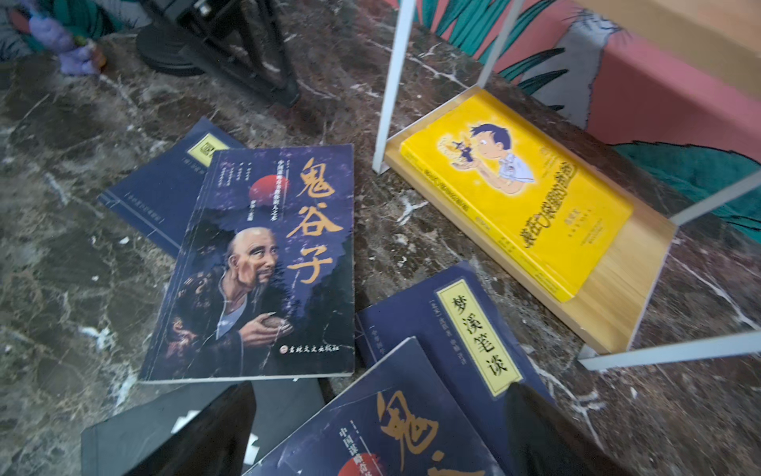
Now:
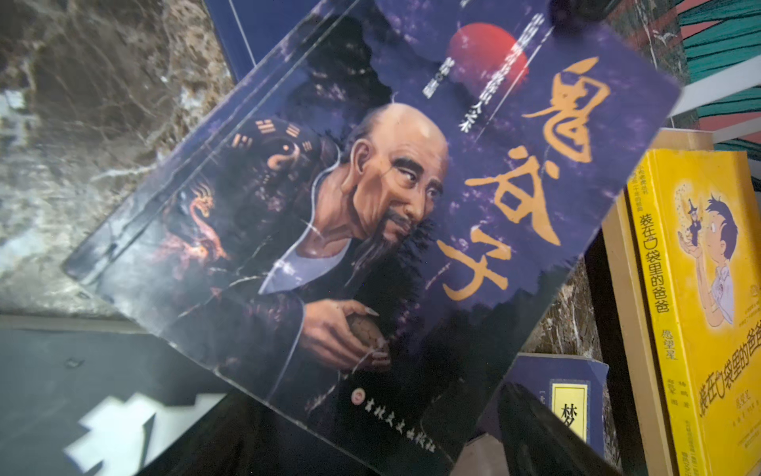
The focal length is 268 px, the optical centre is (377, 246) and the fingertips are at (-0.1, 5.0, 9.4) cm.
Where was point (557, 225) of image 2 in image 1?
[337, 222]
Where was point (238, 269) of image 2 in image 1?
[203, 337]
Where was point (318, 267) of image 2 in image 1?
[237, 313]
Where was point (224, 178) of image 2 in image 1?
[182, 309]
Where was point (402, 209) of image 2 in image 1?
[263, 266]
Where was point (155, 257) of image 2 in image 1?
[169, 354]
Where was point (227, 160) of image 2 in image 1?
[180, 303]
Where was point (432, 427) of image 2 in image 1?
[331, 339]
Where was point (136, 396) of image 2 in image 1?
[189, 412]
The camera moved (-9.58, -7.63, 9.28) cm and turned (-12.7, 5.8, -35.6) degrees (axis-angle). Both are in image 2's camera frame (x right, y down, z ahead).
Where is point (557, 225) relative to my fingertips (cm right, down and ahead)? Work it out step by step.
In image 1: (337, 222)
Lens distortion: small
Corrected for the turn = (337, 222) rotated by (12.7, -5.8, 35.6) degrees = (349, 134)
Parallax in x = 349 - 557 = -208 px
Pixels from centre = 349 - 377 = -28 px
Depth = (focal length * move right - pixels from centre * move ahead) / parallax = (268 * (-9.58) - (-28) * 9.28) / (-208) = (-2567.44 - (-259.84)) / (-208) = -2307.6 / (-208) = 11.1 cm
Right of the camera = (x - centre x) * depth / focal length = (557 - 377) * 11.1 / 268 = 7.5 cm
Down from the camera = (y - centre y) * depth / focal length = (225 - 246) * 11.1 / 268 = -0.9 cm
From the fingertips = (right, down, depth) - fingertips = (7.5, -0.9, 11.1) - (-0.1, 5.0, 9.4) = (7.6, -5.9, 1.7) cm
Between the fingers? no
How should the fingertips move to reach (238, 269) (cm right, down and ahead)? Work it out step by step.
In image 1: (203, 337)
Lens distortion: small
Corrected for the turn = (203, 337) rotated by (12.7, -5.8, 35.6) degrees = (160, 149)
Parallax in y = 149 - 269 = -120 px
Pixels from centre = 149 - 246 = -97 px
Depth = (focal length * move down - pixels from centre * move ahead) / parallax = (268 * (-7.63) - (-97) * 9.28) / (-120) = (-2044.84 - (-900.16)) / (-120) = -1144.68 / (-120) = 9.5 cm
Right of the camera = (x - centre x) * depth / focal length = (238 - 377) * 9.5 / 268 = -4.9 cm
Down from the camera = (y - centre y) * depth / focal length = (269 - 246) * 9.5 / 268 = 0.8 cm
From the fingertips = (right, down, depth) - fingertips = (-4.9, 0.8, 9.5) - (-0.1, 5.0, 9.4) = (-4.8, -4.2, 0.1) cm
Between the fingers? no
